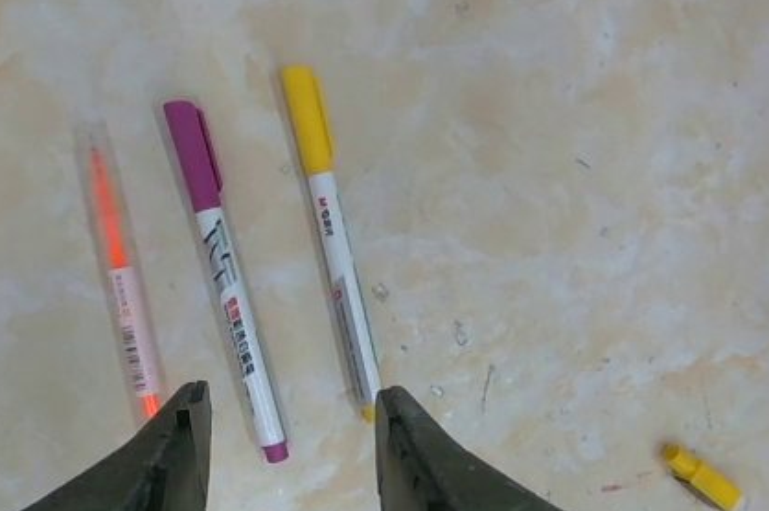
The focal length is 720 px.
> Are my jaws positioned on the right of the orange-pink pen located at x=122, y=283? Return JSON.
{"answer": true}
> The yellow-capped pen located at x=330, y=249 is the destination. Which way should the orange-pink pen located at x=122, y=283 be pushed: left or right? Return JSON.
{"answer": "right"}
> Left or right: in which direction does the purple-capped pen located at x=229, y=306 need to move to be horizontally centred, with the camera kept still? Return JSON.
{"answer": "right"}
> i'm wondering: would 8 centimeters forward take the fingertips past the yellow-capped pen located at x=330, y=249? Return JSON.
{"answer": false}
